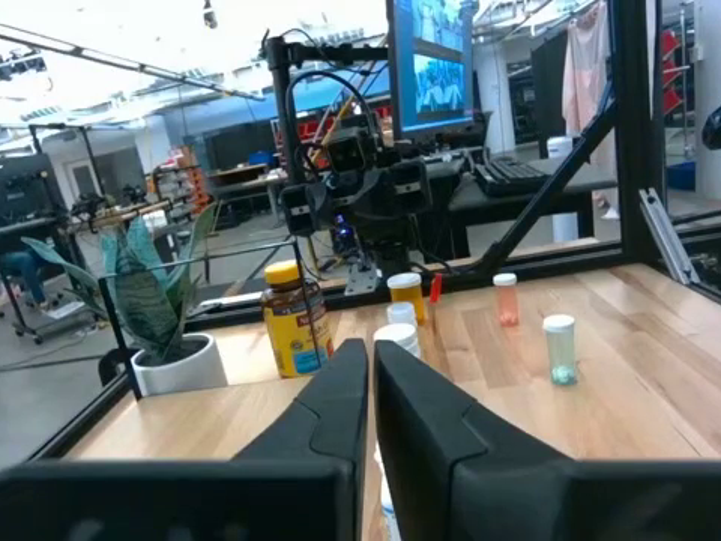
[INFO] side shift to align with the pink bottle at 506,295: 18.0 centimetres right
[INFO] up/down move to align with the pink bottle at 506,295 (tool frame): 14.0 centimetres down
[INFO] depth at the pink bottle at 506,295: 51.4 centimetres
